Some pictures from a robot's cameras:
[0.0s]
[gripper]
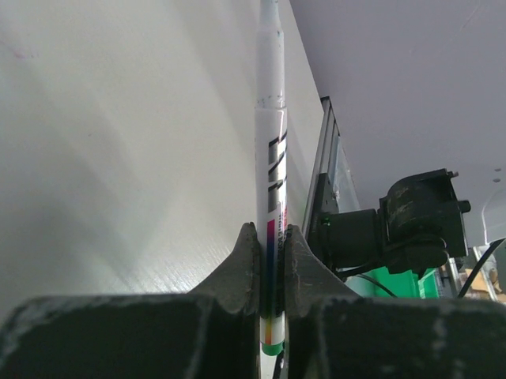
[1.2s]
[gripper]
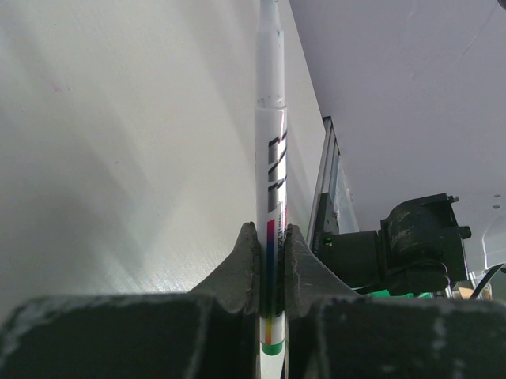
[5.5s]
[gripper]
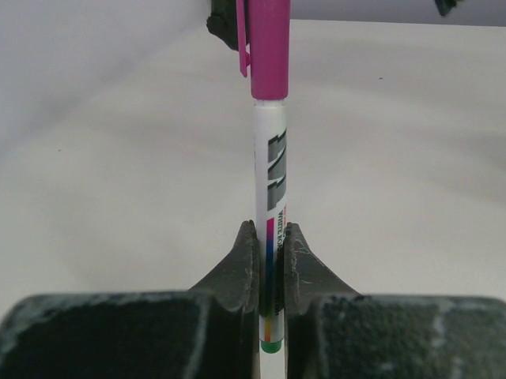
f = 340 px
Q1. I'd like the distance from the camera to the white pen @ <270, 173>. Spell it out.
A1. one hundred three millimetres

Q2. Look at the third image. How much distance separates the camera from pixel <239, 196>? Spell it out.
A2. three hundred fifty-two millimetres

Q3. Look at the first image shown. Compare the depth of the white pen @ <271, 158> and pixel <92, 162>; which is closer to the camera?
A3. the white pen @ <271, 158>

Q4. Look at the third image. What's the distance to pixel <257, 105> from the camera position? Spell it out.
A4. ninety-eight millimetres

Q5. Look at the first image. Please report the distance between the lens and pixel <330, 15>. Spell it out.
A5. five hundred twenty-two millimetres

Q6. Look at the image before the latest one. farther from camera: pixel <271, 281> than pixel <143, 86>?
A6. no

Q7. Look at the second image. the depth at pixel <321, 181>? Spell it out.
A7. four hundred sixty-seven millimetres

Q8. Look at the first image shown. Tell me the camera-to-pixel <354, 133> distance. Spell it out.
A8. six hundred thirty-nine millimetres

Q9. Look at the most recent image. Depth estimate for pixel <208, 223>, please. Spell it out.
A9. three hundred thirty-eight millimetres

